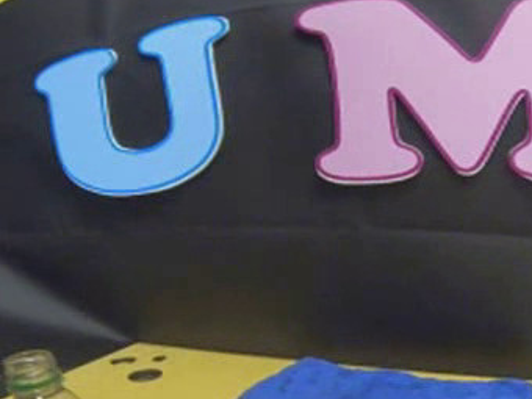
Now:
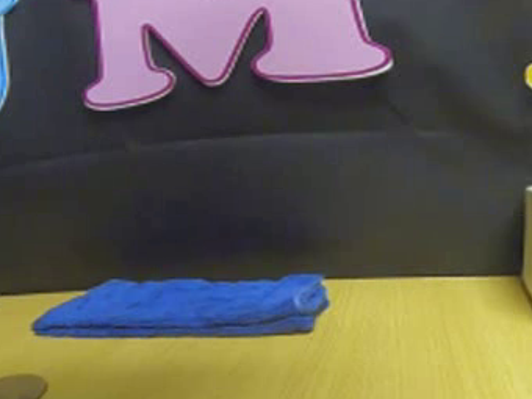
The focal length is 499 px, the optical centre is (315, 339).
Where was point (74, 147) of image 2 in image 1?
[294, 217]
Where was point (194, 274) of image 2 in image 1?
[404, 362]
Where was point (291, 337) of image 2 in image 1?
out of view
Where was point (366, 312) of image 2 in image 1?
out of view
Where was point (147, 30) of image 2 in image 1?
[394, 95]
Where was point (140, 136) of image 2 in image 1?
[372, 217]
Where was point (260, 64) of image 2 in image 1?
[518, 158]
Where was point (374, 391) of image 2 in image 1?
out of view
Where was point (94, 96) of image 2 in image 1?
[329, 165]
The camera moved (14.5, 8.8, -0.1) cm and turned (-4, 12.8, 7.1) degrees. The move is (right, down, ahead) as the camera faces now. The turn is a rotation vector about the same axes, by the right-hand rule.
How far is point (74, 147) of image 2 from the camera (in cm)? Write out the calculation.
Same point in image 1: (294, 217)
Lens distortion: too large to triangulate
Depth by eye ≈ 59.1 cm
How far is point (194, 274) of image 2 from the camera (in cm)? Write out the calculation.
Same point in image 1: (404, 362)
Lens distortion: too large to triangulate
Depth by eye ≈ 70.1 cm
